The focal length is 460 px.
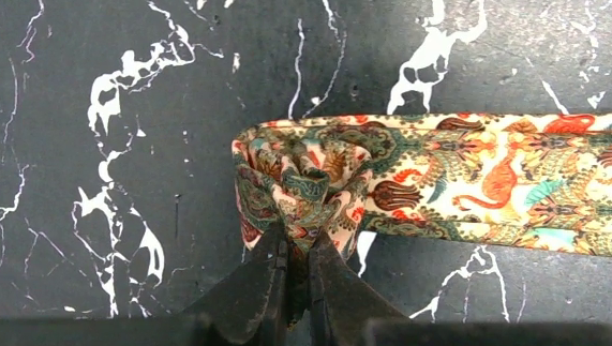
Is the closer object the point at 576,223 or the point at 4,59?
the point at 576,223

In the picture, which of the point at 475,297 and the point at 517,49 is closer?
the point at 517,49

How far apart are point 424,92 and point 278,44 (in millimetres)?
61

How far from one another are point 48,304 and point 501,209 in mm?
231

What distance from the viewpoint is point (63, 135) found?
0.724 feet

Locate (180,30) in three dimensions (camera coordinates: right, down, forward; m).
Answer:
(-0.053, -0.060, 0.195)

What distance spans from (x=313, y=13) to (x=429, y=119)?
0.061 metres

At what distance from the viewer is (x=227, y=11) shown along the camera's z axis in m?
0.189

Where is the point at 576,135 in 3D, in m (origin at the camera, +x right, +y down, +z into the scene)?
(0.094, -0.013, 0.160)

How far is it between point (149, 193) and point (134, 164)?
0.049 feet

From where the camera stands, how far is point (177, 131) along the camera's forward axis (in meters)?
0.206

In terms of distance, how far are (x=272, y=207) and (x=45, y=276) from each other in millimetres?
169

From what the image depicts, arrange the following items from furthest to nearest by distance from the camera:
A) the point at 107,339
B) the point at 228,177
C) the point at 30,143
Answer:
the point at 30,143 → the point at 228,177 → the point at 107,339

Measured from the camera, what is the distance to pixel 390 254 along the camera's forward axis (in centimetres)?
19.5

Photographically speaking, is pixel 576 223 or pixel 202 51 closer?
pixel 576 223

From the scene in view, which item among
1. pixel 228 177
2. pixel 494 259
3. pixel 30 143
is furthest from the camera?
pixel 30 143

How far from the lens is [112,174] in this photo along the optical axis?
219mm

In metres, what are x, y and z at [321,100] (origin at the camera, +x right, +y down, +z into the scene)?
(0.006, -0.029, 0.187)

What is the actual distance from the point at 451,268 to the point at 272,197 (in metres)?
0.093

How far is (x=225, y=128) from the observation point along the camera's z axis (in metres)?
0.200

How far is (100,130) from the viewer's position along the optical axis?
215mm

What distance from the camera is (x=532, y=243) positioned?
172 mm

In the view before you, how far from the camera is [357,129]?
17.5 centimetres
